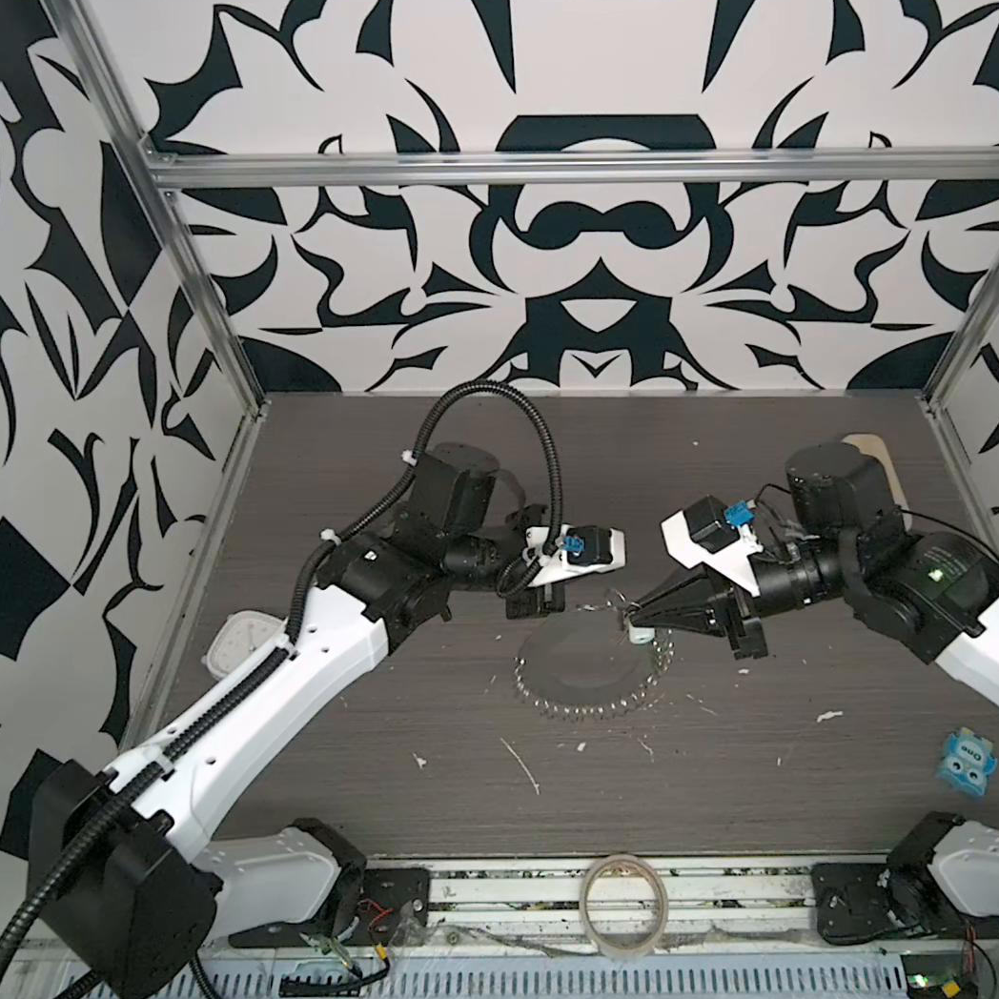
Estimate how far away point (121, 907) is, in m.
0.386
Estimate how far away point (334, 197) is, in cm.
99.7
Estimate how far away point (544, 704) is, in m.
0.899
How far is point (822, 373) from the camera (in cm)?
124.8
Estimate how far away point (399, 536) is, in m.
0.589
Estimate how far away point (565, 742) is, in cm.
86.5
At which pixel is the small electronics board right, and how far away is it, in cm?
(931, 980), 73.1 cm
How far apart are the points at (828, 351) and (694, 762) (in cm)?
70.9
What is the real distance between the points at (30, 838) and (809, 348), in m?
1.147
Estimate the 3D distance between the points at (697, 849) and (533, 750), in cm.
21.2
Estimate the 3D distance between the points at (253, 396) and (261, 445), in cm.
9.7
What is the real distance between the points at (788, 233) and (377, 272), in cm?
61.0
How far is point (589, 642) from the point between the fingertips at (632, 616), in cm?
5.1
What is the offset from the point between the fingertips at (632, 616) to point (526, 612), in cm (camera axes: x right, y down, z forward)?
-9.1, 0.4, 3.7
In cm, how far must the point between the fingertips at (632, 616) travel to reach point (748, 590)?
10.5
